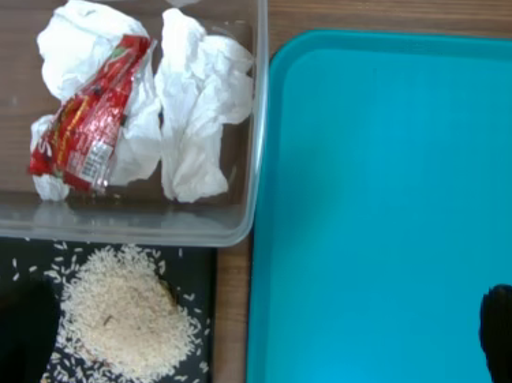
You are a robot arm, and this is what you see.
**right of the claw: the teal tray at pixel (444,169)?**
Yes.

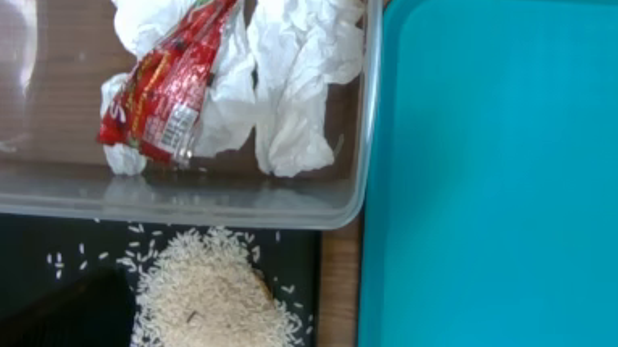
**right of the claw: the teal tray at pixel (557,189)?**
Yes.

